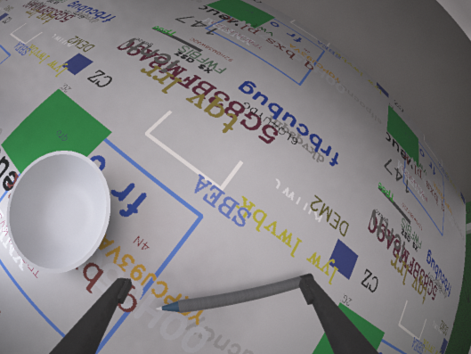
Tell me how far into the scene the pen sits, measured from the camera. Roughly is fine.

roughly 150 millimetres

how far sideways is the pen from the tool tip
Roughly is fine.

14 millimetres right

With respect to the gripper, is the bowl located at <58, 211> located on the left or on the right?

left

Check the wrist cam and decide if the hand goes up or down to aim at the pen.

down

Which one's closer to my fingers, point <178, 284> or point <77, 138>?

point <178, 284>

